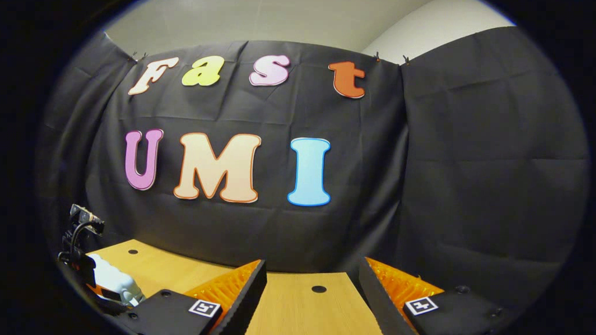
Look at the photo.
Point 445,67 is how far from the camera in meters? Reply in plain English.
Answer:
0.60 metres from the camera.
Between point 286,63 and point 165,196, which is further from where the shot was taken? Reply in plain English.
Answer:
point 286,63
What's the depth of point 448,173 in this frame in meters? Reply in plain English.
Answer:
0.59 metres.
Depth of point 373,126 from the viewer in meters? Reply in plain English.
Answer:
I'd estimate 0.82 metres.
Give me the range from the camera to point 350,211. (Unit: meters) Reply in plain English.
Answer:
0.74 metres from the camera.
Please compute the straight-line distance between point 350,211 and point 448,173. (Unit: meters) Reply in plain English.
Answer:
roughly 0.47 metres
